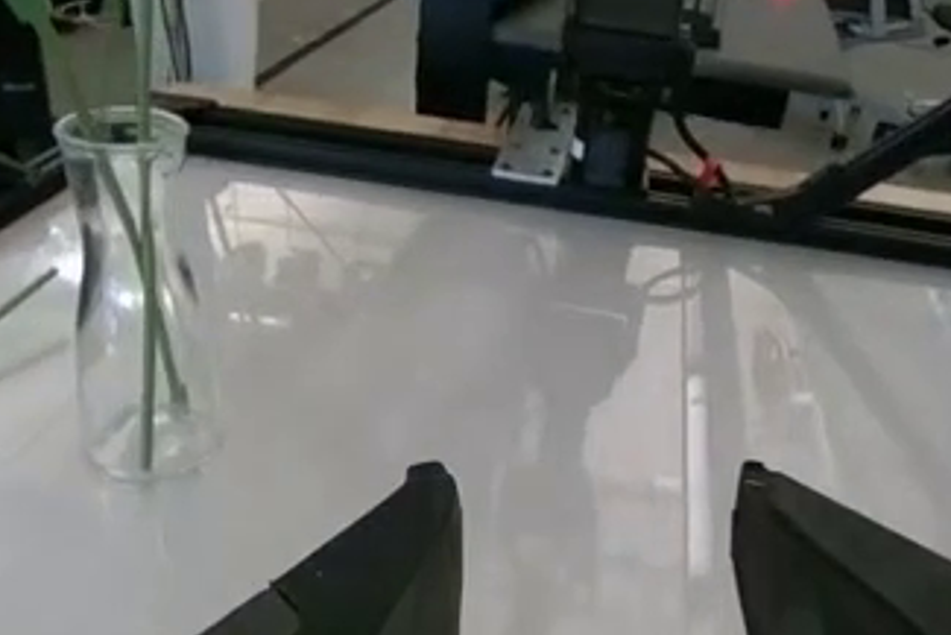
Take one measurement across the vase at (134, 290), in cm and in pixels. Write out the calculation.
Actual span ≈ 15.5 cm
Edges: (114, 106), (155, 476)
Apparent span = √((155 − 114)² + (476 − 106)²) = 372 px
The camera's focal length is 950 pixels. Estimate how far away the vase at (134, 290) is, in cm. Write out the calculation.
Depth = focal length × actual span / apparent span = 950 × 15.5 / 372 = 39.6 cm
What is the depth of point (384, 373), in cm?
48.9
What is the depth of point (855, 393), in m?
0.523
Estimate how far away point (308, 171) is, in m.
0.709
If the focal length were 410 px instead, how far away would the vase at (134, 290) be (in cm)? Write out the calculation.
Depth = focal length × actual span / apparent span = 410 × 15.5 / 372 = 17.1 cm
